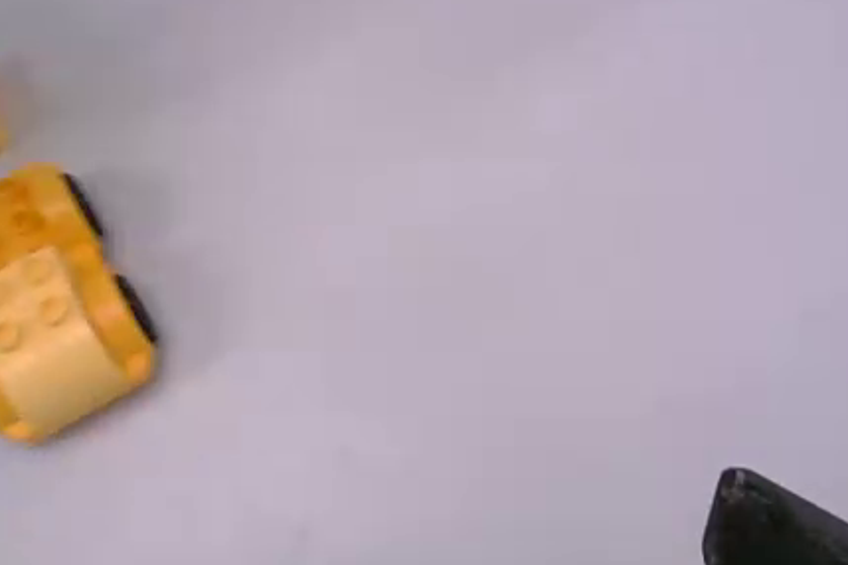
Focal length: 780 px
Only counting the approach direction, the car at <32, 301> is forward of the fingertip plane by 13.7 centimeters.
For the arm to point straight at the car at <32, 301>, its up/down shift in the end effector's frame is 5.1 centimeters down.
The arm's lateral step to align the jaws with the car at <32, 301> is 9.3 centimeters left.
